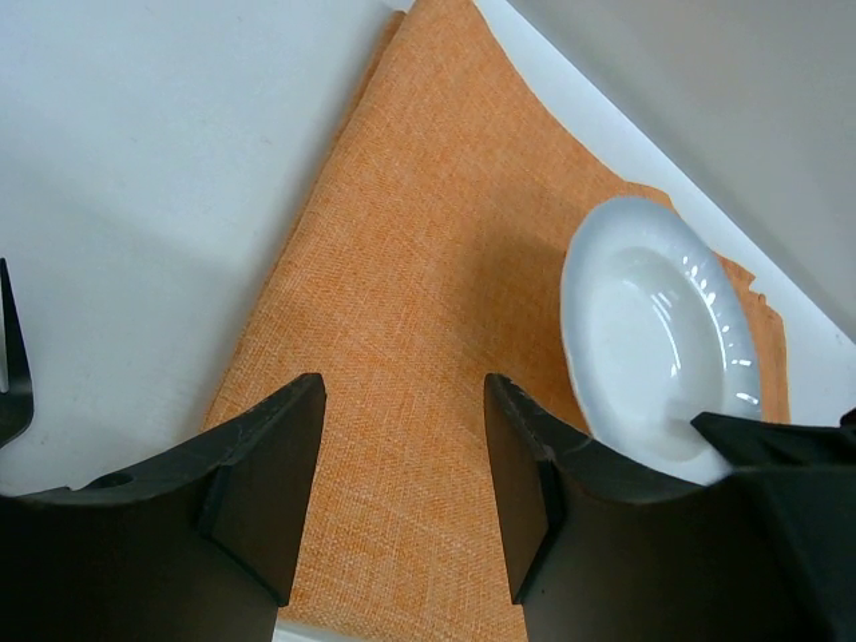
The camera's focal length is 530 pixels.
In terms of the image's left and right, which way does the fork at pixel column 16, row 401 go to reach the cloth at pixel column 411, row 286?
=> right
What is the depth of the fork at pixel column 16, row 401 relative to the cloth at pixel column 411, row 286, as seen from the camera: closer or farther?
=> closer
